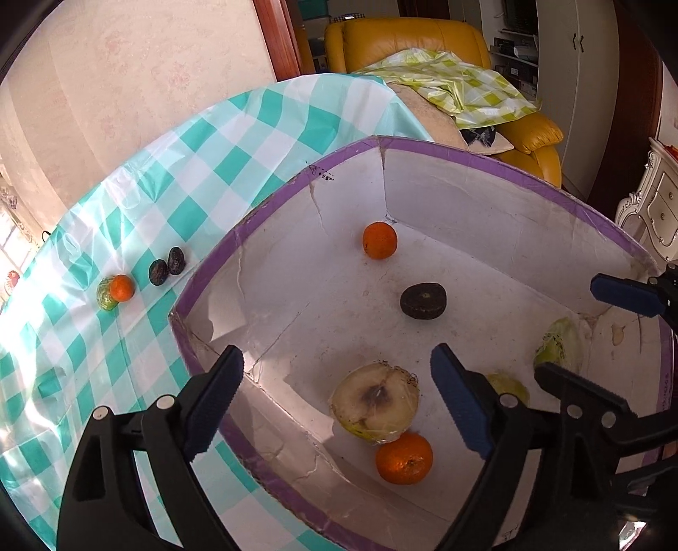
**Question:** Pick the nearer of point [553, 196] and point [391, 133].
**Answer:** Point [553, 196].

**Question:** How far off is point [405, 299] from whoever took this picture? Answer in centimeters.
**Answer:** 22.3cm.

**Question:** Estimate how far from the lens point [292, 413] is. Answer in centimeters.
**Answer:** 19.8cm.

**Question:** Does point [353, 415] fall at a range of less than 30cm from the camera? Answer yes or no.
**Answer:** Yes.

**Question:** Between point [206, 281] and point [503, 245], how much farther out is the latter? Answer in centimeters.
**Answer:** 6.4cm.

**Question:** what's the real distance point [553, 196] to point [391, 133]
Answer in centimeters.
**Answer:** 17.4cm.

